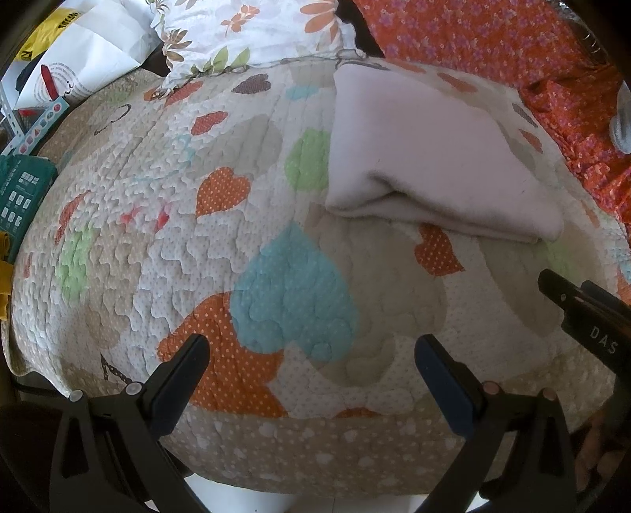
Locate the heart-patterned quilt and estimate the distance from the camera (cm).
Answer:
(236, 245), 17.8 cm

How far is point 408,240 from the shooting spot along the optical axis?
6.62 inches

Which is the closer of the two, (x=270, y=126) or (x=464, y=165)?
(x=464, y=165)

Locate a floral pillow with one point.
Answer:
(245, 31)

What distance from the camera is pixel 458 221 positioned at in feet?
0.52

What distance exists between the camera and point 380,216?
0.565ft

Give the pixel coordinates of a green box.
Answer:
[23,189]

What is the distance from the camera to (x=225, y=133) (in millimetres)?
258

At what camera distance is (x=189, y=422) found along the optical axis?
12.7 cm

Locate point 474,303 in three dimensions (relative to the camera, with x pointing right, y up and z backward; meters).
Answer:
(0.116, -0.028, -0.144)

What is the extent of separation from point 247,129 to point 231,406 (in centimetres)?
28.6

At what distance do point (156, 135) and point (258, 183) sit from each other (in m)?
0.25

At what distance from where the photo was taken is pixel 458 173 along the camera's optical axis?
158mm

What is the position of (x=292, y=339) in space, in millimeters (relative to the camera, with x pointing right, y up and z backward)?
(-12, -46, -145)

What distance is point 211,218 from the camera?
0.19 m

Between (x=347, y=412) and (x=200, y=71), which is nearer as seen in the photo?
(x=347, y=412)

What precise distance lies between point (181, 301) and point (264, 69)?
0.44m

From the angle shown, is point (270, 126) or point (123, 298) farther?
point (270, 126)

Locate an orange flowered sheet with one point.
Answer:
(512, 47)

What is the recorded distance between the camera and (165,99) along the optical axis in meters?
0.34

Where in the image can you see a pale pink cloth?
(426, 157)

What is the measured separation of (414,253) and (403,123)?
0.12 meters
